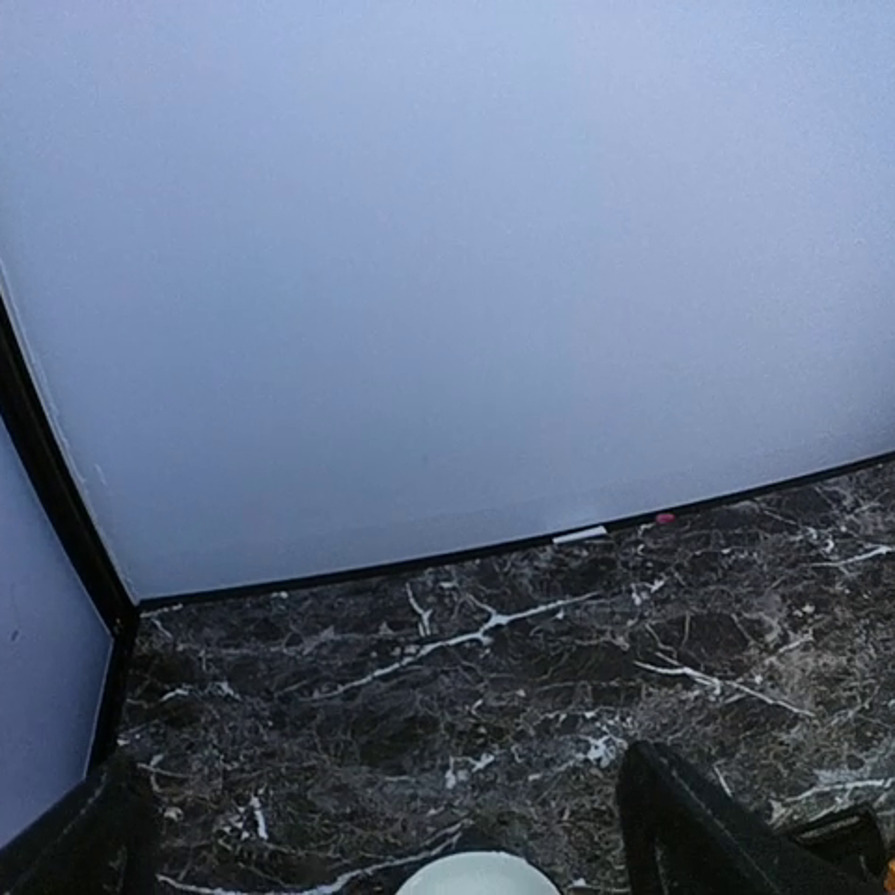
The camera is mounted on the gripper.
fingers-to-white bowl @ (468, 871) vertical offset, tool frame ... 27.5 centimetres down
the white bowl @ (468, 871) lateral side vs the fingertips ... right
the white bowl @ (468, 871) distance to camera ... 32.4 centimetres
